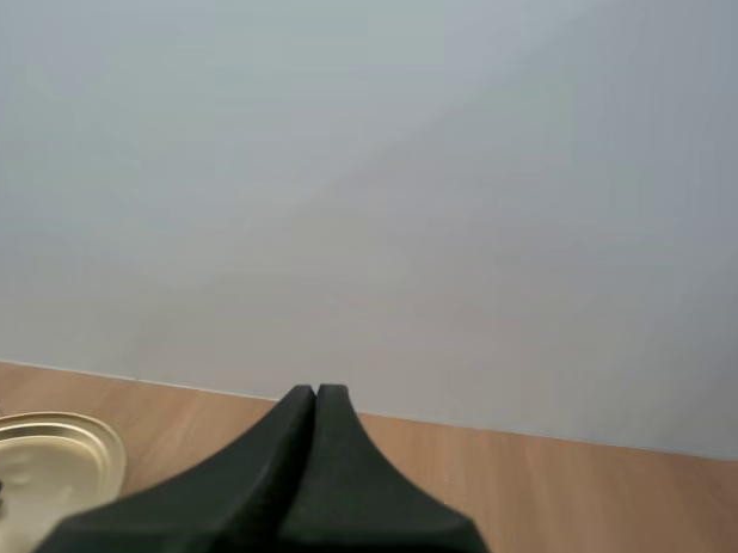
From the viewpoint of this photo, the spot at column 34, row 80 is 39 centimeters away.
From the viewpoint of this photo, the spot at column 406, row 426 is 46 centimeters away.
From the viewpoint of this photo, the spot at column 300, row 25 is 35 centimeters away.
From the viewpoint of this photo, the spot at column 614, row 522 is 37 centimeters away.
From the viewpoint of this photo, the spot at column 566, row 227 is 38 centimeters away.
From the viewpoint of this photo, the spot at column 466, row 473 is 41 centimeters away.
